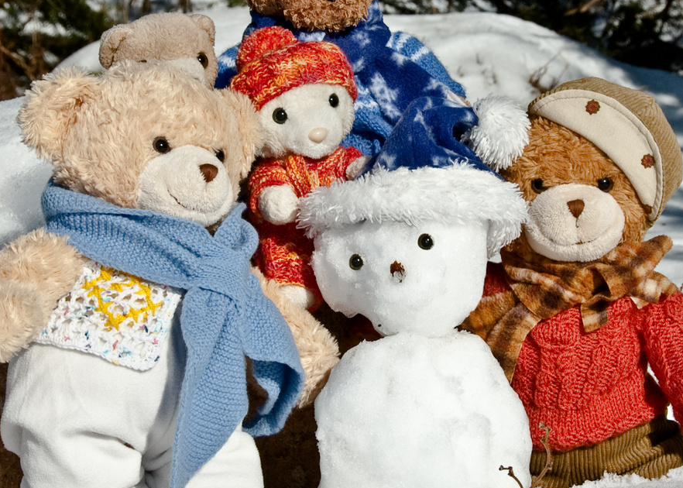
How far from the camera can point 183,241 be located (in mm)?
1776

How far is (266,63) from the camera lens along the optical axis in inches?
79.9

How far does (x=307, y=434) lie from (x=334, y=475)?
18.7 inches

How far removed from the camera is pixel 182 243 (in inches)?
70.0

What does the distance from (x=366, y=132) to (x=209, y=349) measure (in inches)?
29.9

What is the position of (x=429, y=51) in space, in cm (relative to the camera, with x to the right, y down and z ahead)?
(25, -54, 237)

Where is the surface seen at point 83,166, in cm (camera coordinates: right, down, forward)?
(-54, -16, 180)

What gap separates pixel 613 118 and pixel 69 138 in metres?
1.19

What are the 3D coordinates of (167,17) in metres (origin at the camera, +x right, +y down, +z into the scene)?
(-0.49, -0.64, 2.39)

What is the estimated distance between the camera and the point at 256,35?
215 centimetres

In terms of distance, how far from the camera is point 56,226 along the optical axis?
73.0 inches

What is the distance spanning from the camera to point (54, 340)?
1.75m

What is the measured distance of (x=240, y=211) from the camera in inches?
75.4

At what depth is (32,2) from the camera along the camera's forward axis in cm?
817

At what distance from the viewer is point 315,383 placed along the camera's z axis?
196 cm

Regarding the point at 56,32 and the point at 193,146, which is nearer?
the point at 193,146

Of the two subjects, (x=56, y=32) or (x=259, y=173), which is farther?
(x=56, y=32)

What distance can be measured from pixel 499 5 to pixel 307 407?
7.02 metres

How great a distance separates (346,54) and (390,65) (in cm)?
12

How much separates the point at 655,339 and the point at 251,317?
0.91 m
